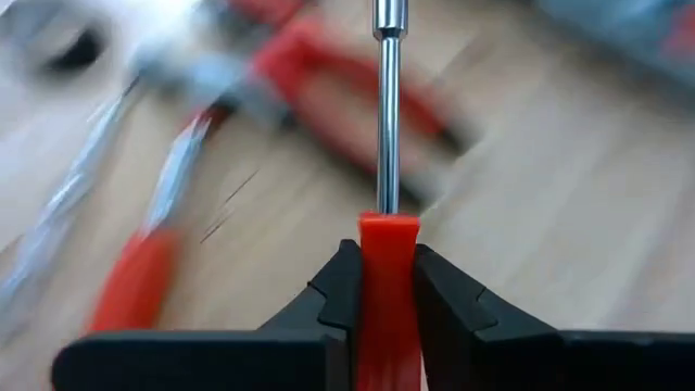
(1) which one closer to camera, the red-handled screwdriver at (387, 244) or pixel (47, 130)?
A) pixel (47, 130) B) the red-handled screwdriver at (387, 244)
Solution: B
